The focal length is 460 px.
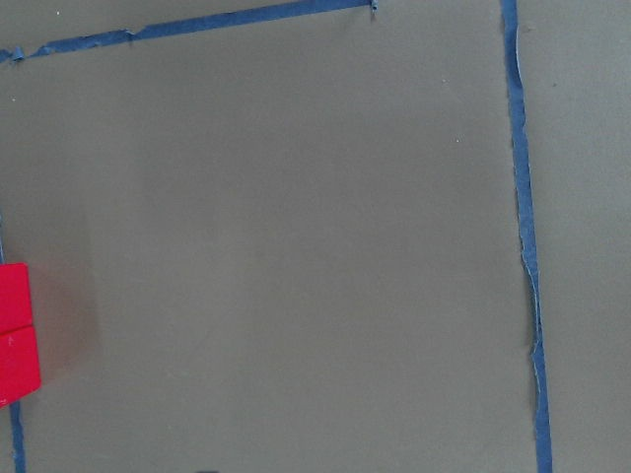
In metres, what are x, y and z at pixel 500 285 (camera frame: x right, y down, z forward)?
(0.127, 0.035, 0.314)

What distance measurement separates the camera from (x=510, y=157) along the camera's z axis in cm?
31.1

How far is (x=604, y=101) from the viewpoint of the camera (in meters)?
0.303

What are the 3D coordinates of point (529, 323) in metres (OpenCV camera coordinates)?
(0.146, 0.061, 0.313)

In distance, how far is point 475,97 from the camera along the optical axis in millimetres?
313

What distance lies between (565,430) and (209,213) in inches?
11.53

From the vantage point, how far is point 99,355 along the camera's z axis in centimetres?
35.2

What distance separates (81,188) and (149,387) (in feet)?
0.529

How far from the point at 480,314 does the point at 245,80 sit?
0.237 meters

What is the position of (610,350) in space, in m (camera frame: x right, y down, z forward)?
(0.198, 0.078, 0.307)

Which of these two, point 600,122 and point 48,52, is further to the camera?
point 48,52

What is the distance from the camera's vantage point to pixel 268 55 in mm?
329

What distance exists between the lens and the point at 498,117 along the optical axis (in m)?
0.312

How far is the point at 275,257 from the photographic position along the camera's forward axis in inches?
13.11

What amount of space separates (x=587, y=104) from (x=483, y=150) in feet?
0.239

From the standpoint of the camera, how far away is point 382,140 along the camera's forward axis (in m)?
0.321

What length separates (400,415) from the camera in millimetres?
325

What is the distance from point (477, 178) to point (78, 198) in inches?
11.67

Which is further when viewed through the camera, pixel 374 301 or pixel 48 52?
pixel 48 52

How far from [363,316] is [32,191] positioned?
0.273 metres
